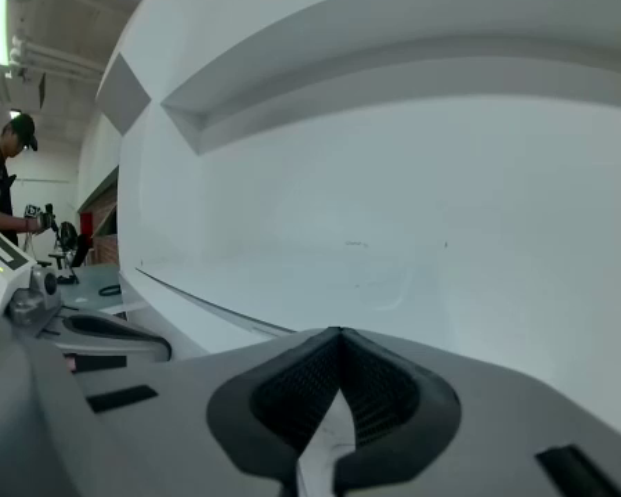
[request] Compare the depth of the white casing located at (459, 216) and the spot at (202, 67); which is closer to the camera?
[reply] white casing located at (459, 216)
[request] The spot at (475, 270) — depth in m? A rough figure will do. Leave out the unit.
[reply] 0.31
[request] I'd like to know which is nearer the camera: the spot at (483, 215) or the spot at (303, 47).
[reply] spot at (483, 215)
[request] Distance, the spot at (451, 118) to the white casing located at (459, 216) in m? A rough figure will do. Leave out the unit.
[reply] 0.19
